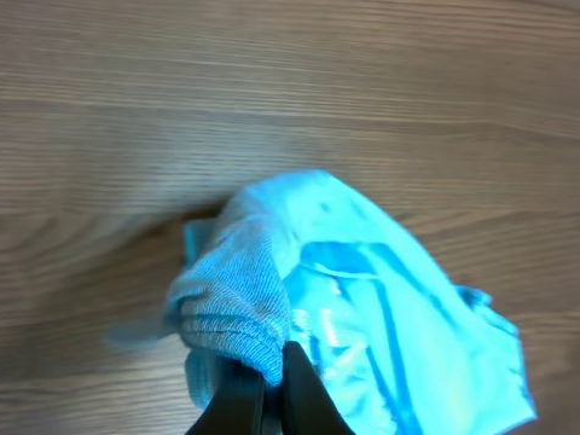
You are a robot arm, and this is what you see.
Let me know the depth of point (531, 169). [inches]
18.7 inches

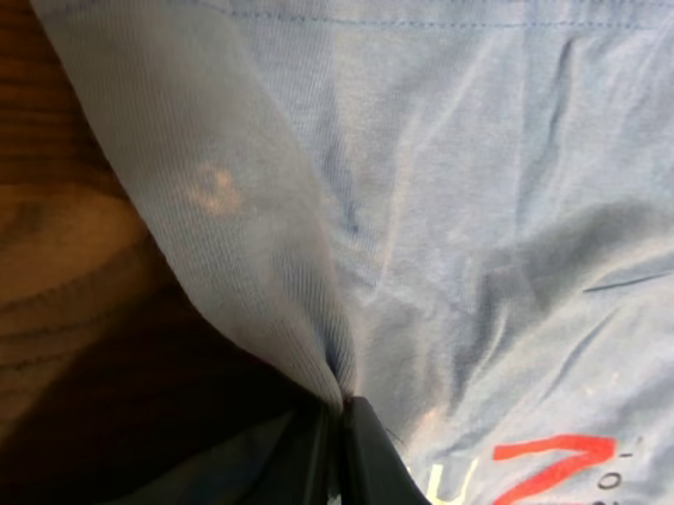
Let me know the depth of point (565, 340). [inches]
6.5 inches

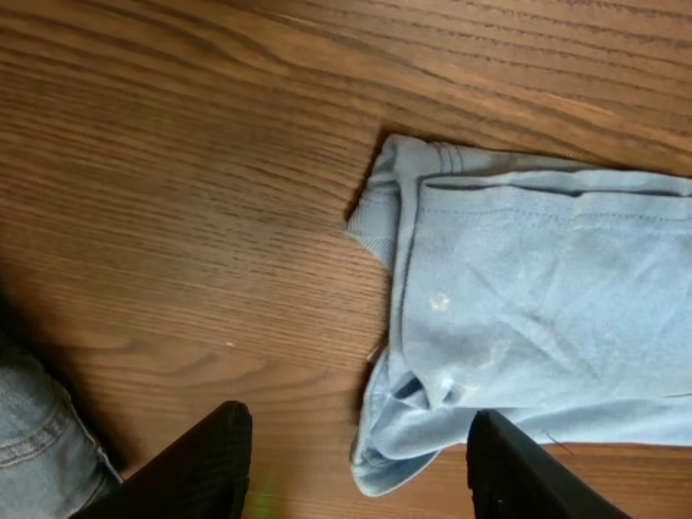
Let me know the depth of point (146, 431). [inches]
10.9 inches

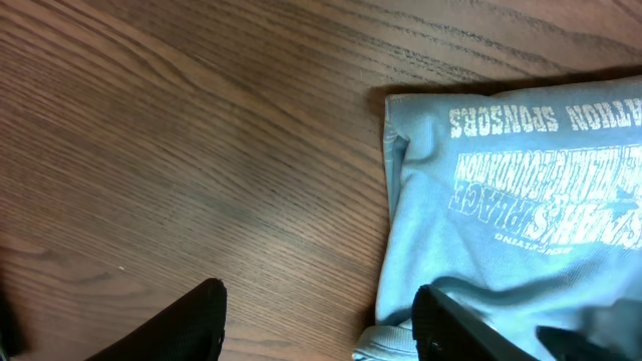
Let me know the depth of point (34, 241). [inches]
8.4 inches

